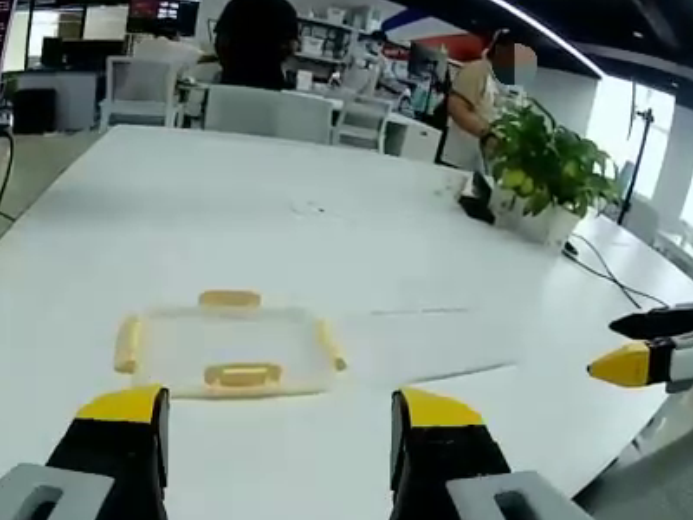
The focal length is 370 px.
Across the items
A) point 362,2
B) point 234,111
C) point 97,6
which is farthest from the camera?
point 362,2

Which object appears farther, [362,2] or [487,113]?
[362,2]

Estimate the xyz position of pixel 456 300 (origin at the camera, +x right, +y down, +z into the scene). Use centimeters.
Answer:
(15.7, 5.9, 50.4)

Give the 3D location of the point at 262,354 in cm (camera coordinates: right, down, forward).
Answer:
(-7.5, 8.8, 32.5)

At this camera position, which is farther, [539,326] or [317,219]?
[317,219]

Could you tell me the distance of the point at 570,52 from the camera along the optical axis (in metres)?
4.860

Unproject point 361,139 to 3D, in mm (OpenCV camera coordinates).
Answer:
(159, -1117, 3312)

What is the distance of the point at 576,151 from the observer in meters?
0.719

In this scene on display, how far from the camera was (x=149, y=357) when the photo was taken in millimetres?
277

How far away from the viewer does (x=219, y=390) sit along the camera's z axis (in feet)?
0.865

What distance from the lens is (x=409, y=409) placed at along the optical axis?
0.329 ft

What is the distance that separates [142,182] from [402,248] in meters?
0.480

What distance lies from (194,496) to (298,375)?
14.7 cm

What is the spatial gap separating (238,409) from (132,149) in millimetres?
749

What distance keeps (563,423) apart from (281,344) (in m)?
0.327

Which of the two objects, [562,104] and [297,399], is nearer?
[297,399]

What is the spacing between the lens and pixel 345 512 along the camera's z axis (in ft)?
0.694

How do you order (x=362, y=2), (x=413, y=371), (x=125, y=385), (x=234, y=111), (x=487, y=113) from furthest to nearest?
(x=362, y=2) > (x=487, y=113) > (x=234, y=111) > (x=413, y=371) > (x=125, y=385)

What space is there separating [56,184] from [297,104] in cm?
88.6

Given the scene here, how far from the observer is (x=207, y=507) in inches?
7.32

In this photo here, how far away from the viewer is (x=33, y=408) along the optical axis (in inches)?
7.22

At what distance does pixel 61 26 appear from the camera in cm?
327.6

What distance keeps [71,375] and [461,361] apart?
15.18 inches
